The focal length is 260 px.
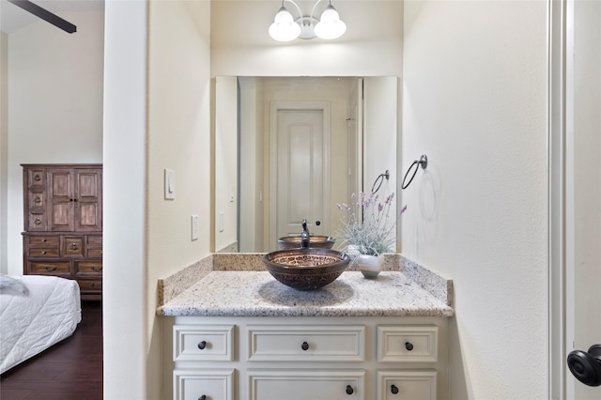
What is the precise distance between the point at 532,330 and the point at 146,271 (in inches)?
47.7

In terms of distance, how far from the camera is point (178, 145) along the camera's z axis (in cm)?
119

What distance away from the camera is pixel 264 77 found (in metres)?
1.61

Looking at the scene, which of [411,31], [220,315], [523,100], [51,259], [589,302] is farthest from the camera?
[51,259]

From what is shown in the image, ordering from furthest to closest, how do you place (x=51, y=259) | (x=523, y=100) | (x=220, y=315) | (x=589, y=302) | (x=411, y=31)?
(x=51, y=259), (x=411, y=31), (x=220, y=315), (x=523, y=100), (x=589, y=302)

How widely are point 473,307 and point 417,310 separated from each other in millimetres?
204

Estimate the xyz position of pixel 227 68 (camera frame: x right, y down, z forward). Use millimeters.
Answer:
(-453, -821, 1588)

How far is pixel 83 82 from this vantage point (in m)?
3.50

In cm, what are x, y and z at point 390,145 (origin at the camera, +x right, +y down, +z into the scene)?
(56, -35, 160)

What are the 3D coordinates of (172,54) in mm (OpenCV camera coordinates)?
(-569, -644, 1133)

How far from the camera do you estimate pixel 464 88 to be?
945mm

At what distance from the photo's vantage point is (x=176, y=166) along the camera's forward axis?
1.16 m

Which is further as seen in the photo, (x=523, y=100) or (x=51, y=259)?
(x=51, y=259)

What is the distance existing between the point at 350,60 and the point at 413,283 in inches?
53.6

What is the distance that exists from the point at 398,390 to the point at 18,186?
16.8ft

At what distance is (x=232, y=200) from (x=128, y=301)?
2.72 ft

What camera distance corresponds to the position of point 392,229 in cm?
156

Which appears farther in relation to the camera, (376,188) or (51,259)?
(51,259)

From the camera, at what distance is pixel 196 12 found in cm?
137

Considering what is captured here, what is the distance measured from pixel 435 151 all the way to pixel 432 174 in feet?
0.34

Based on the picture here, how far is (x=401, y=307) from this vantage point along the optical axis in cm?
104

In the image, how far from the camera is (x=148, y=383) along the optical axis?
979 millimetres

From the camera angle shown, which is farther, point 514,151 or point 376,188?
point 376,188
